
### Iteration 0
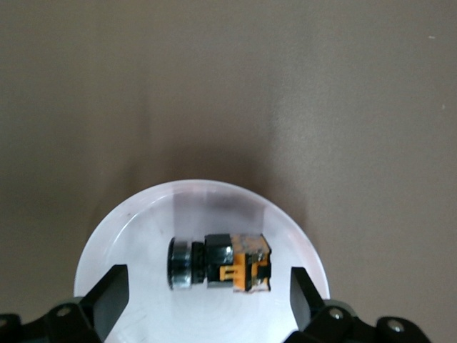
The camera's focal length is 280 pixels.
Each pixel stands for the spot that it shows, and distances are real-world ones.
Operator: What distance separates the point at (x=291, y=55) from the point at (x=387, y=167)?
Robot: 10.5 centimetres

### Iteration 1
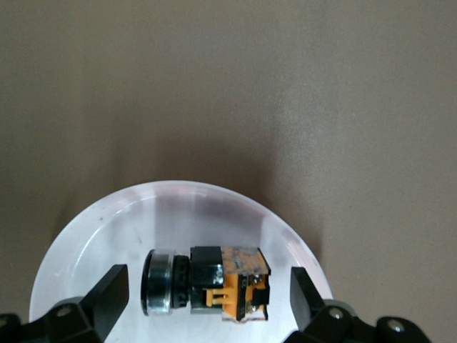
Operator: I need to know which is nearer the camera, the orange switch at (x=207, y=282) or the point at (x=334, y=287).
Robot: The orange switch at (x=207, y=282)
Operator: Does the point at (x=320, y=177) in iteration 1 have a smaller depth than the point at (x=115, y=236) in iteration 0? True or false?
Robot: True
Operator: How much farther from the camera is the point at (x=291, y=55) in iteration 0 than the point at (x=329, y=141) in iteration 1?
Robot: 2.7 centimetres
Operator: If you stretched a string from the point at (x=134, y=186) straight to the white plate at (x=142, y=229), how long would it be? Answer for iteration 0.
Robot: 3.3 centimetres
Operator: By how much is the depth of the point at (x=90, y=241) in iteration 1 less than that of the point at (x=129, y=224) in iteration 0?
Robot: 3.1 centimetres
